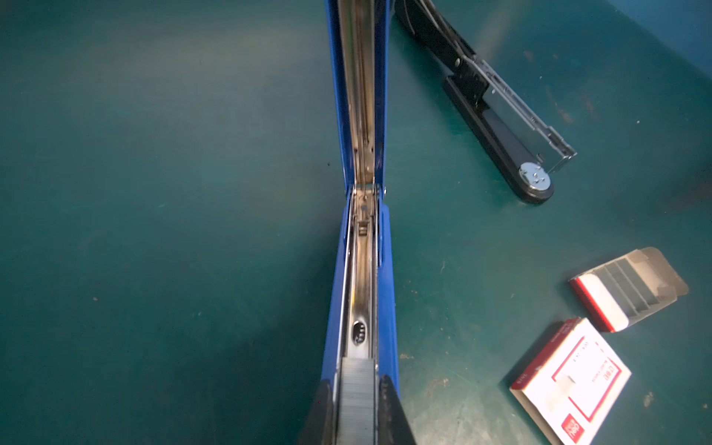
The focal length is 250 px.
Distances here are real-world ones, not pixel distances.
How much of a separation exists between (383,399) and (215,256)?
12.8 cm

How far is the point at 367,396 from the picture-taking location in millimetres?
74

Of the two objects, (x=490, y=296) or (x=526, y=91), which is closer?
(x=490, y=296)

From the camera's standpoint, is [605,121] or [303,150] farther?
[605,121]

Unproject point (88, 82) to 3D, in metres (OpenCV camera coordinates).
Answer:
(-0.201, -0.112, 0.190)

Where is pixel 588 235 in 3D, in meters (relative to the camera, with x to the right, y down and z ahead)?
(0.192, -0.003, 0.201)

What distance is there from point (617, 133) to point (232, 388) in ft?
1.338

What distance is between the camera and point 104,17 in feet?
0.725

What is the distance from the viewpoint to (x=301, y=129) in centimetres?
20.1

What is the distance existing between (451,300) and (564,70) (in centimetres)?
32.6

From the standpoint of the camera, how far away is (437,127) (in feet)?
0.746

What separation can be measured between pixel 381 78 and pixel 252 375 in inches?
5.51

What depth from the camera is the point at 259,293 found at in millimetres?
147

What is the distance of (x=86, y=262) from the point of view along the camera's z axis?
140mm

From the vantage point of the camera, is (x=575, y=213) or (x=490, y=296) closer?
(x=490, y=296)

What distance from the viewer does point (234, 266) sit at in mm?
151

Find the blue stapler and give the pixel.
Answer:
(385, 308)

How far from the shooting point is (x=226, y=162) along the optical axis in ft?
0.587

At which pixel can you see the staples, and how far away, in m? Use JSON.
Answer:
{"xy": [632, 284], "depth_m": 0.184}
